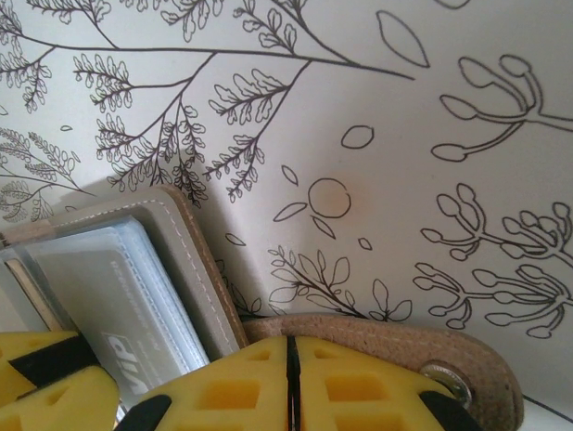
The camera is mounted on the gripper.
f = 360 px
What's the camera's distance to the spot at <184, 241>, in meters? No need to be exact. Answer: 0.08
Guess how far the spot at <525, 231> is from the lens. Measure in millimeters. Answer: 60
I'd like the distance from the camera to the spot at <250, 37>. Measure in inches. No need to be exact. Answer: 3
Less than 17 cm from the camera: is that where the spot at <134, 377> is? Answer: yes
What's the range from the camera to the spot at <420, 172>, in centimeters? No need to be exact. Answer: 6
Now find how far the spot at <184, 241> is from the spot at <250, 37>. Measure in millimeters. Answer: 46
